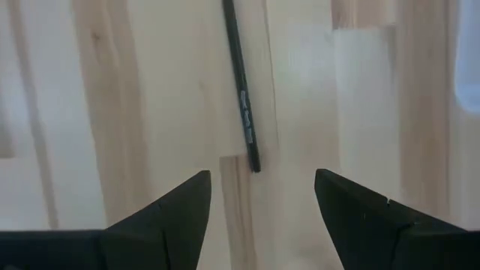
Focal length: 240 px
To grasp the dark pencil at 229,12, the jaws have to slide left.
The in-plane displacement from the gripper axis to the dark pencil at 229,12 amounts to 18 mm left and 76 mm up.
